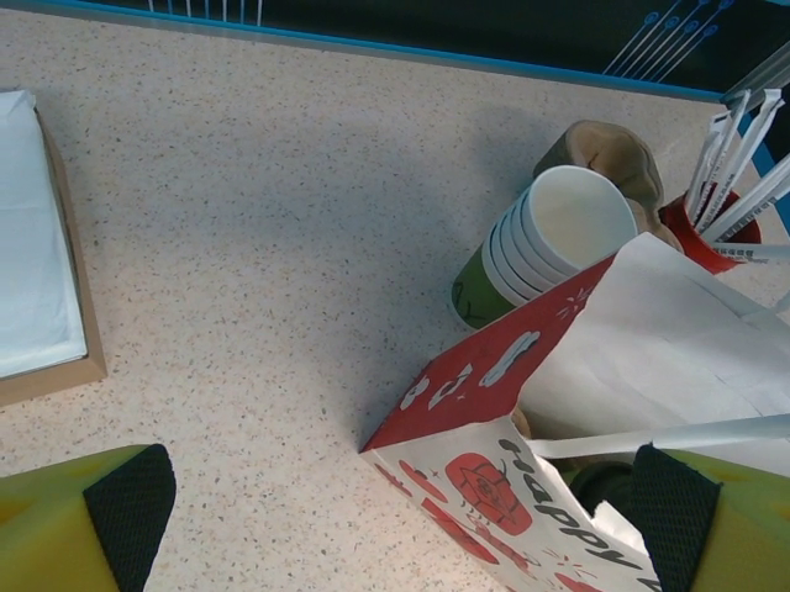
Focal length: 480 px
What's the sideways correction so the jaws line up with the napkin box @ (31,247)? (in inches) Answer in a sentence.
Answer:
The side offset from the fingertips to the napkin box @ (31,247) works out to 10.0 inches to the left.
What's the range from the camera to the napkin box @ (31,247)? (in inches) Answer in a sentence.
Answer:
The napkin box @ (31,247) appears at a camera distance of 12.7 inches.
